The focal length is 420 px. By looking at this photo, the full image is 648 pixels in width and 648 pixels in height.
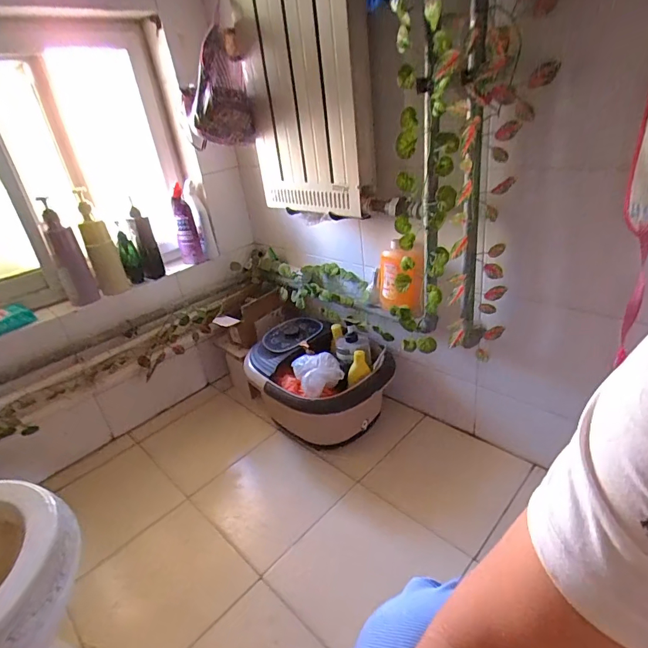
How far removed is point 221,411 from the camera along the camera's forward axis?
1.362 metres

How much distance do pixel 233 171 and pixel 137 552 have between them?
1.099 metres

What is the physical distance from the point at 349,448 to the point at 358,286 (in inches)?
16.94

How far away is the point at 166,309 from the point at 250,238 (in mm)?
460

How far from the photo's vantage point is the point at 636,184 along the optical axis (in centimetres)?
60.1

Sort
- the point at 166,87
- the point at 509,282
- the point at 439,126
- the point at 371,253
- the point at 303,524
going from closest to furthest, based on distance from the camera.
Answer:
the point at 439,126
the point at 509,282
the point at 303,524
the point at 371,253
the point at 166,87

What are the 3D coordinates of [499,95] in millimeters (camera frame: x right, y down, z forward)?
(278, -361, 669)

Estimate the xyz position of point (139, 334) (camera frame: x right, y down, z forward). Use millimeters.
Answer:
(-516, 30, 1180)

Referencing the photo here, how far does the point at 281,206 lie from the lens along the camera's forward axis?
3.697 feet

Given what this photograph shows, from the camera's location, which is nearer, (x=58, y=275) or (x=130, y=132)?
(x=58, y=275)

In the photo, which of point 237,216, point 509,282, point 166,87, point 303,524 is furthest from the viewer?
point 237,216

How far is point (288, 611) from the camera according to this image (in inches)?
30.90

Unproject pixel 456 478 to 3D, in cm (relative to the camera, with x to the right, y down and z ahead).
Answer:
(31.6, 36.9, 100.9)

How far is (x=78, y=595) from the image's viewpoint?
85.5cm

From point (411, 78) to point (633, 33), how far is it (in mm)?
321

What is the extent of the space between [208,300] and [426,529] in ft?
2.916

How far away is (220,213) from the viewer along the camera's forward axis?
4.732 ft

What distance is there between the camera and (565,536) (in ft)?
0.701

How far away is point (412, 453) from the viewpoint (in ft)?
3.561

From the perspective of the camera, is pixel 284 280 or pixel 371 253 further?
pixel 284 280

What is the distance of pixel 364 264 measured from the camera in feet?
3.680

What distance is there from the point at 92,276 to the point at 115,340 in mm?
184
